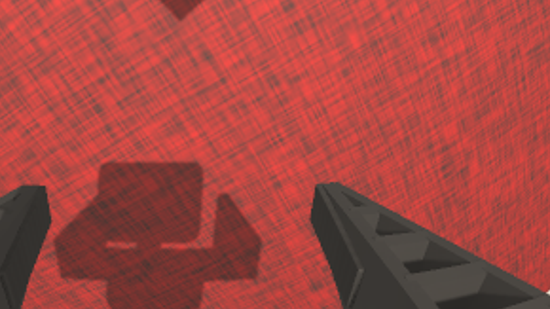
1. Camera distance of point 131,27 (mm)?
210
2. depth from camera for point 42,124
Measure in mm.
222
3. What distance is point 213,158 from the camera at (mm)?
256
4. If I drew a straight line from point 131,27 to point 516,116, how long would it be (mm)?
274
